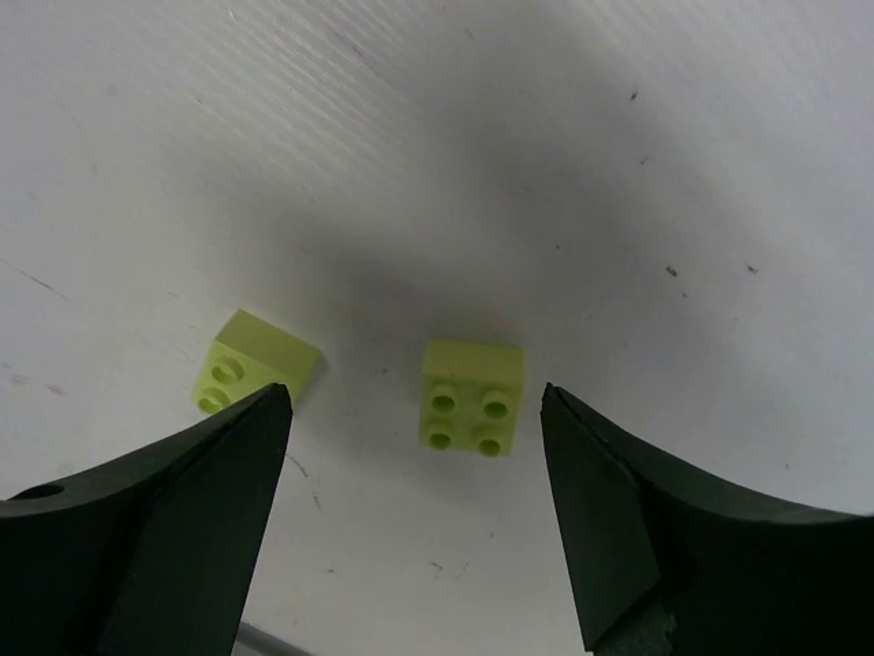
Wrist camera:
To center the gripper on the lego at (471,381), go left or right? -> Right.
